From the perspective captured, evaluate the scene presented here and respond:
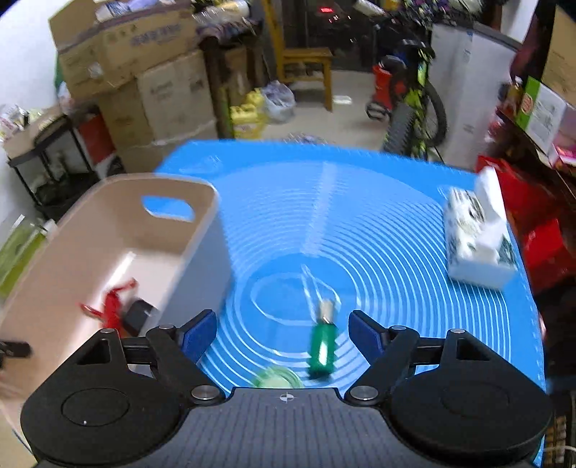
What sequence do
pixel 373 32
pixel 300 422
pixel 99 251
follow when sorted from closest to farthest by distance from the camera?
pixel 300 422 → pixel 99 251 → pixel 373 32

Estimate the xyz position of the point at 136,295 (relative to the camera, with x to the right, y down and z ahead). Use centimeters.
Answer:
(-20.2, 5.5, 31.8)

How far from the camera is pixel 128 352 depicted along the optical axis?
3.16 inches

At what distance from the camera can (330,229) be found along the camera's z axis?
0.371 meters

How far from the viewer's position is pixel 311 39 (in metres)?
2.274

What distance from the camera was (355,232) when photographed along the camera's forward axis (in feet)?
1.198

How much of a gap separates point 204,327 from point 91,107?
45.58 inches

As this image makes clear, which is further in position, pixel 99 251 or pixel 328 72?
pixel 328 72

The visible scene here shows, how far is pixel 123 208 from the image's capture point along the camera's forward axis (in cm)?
31.5

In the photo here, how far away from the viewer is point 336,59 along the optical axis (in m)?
2.450

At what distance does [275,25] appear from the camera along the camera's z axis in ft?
4.393

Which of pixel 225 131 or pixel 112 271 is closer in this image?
pixel 112 271

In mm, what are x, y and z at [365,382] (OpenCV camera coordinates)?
(21, 34, 63)

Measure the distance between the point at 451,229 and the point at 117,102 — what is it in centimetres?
102.4

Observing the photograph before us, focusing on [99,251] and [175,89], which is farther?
[175,89]

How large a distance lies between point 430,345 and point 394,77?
1.687 meters

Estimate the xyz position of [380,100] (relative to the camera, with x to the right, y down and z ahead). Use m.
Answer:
(0.735, -1.203, 1.772)

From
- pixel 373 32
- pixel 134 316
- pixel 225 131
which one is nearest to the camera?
pixel 134 316

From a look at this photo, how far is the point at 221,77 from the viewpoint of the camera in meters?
1.061

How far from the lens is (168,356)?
7.2 centimetres

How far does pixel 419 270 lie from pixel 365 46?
3118mm

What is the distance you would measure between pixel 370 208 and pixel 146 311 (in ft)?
1.123

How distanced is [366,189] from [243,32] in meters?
1.387
